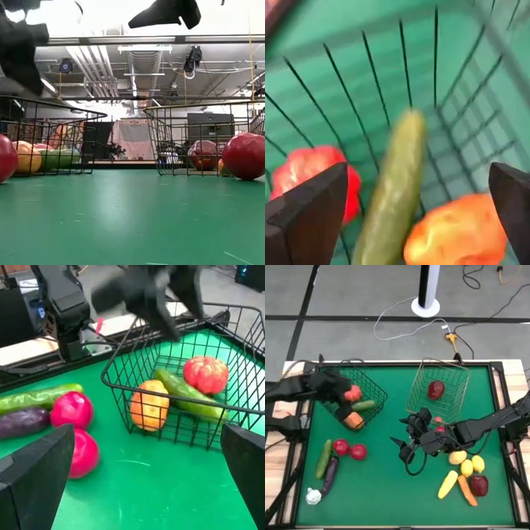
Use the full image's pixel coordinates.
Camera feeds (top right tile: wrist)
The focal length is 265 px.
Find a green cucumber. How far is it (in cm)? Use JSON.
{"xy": [395, 181], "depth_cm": 23.0}
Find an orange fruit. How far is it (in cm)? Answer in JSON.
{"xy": [454, 235], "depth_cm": 20.3}
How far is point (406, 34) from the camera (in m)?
0.33
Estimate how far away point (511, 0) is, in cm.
33.9
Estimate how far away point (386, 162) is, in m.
0.24
